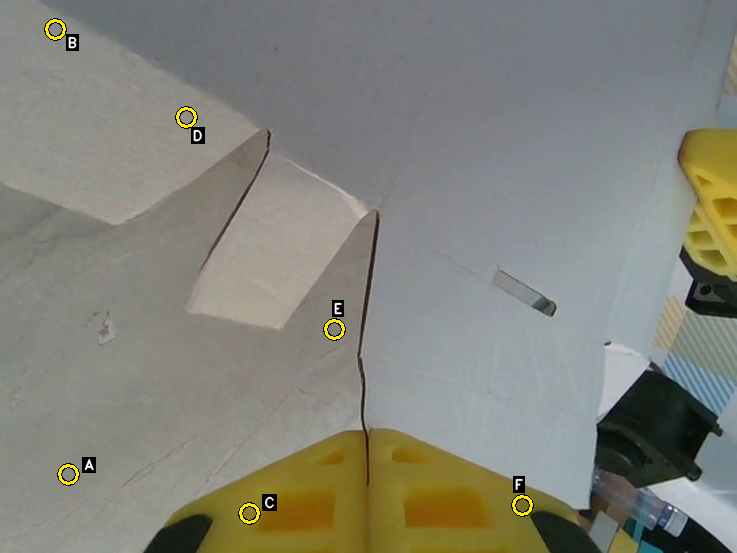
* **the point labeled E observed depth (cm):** 25.7
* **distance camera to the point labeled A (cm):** 17.9
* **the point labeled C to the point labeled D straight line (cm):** 12.8
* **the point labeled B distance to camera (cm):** 12.2
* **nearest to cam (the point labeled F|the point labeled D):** point labeled F
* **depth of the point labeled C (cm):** 6.6
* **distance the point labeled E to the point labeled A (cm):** 12.6
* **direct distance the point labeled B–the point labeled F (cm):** 14.4
